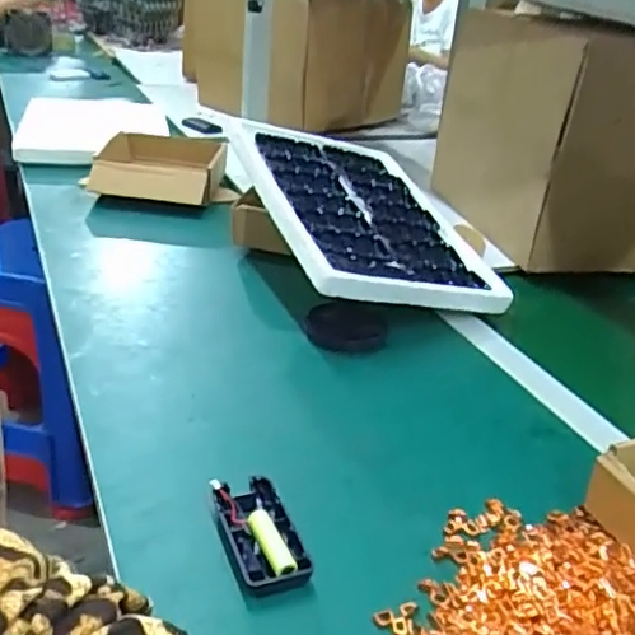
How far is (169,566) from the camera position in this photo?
45.8 centimetres

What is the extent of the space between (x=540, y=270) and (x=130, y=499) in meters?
0.602

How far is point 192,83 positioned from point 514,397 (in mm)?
1422

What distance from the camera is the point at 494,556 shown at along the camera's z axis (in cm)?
48.0

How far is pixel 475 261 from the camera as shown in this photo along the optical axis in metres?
0.831

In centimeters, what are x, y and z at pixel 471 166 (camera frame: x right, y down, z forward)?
(22.8, -22.4, 106.2)

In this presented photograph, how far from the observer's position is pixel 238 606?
43.6 cm

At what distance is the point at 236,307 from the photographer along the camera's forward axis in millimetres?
756

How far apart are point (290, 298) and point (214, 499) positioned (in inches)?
12.86

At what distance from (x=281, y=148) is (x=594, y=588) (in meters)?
0.621

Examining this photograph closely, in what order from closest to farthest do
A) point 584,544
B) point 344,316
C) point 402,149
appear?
1. point 584,544
2. point 344,316
3. point 402,149

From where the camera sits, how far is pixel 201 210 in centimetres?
99.0

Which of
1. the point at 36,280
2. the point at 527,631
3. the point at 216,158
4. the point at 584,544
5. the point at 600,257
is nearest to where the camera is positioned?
the point at 527,631

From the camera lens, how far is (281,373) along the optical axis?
655mm

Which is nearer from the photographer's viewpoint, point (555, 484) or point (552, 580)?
point (552, 580)

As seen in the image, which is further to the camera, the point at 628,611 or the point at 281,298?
the point at 281,298

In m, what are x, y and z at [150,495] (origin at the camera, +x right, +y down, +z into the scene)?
(-0.117, 0.125, 0.506)

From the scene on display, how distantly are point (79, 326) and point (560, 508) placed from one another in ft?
1.562

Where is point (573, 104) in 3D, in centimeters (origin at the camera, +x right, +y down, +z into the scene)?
(28.1, -23.4, 78.6)

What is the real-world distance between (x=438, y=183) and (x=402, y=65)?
0.468m

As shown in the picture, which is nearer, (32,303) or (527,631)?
(527,631)

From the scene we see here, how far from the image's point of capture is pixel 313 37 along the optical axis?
1295 mm

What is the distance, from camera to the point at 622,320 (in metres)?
0.915
